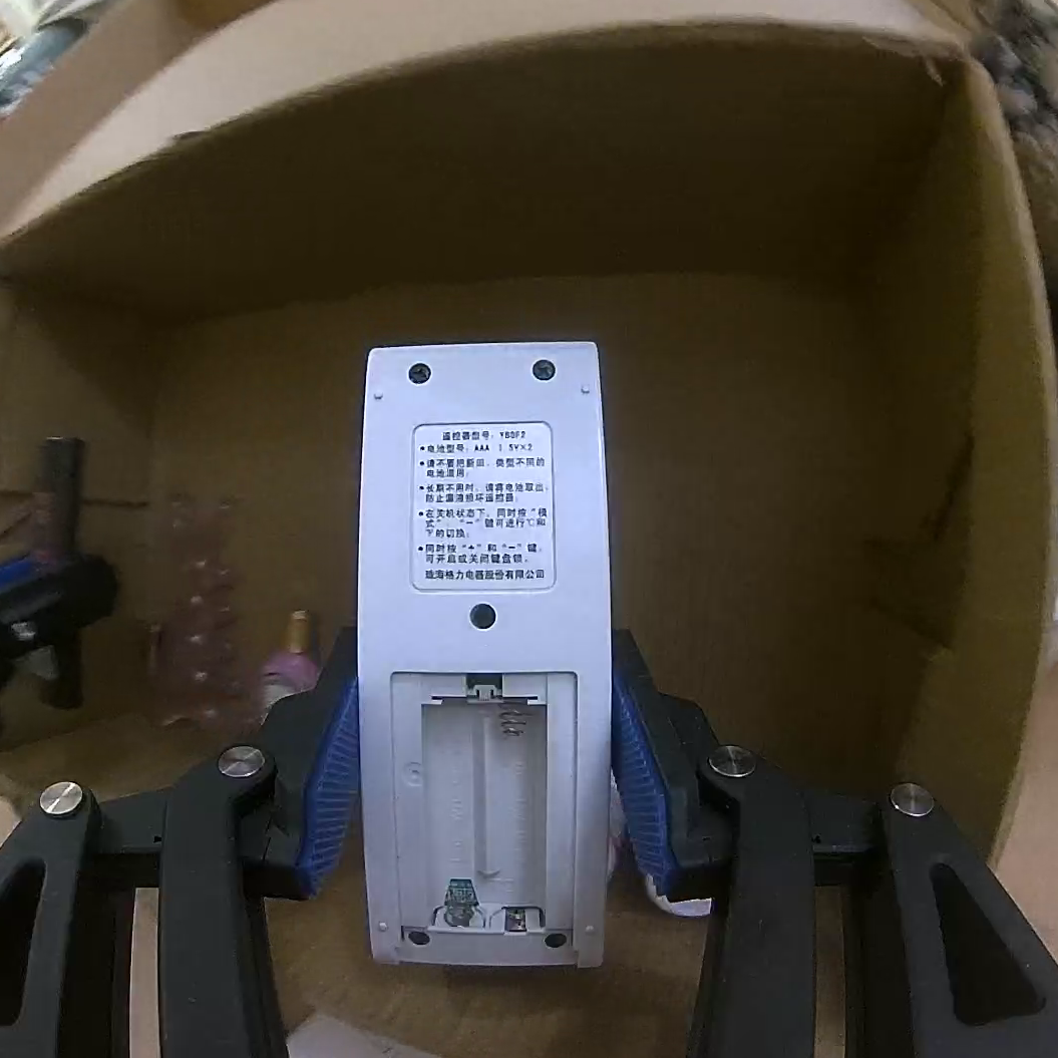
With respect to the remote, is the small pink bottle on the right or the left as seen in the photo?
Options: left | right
left
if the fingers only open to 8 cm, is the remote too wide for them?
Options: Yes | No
No
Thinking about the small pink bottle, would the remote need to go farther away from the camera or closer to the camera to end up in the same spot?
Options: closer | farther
farther
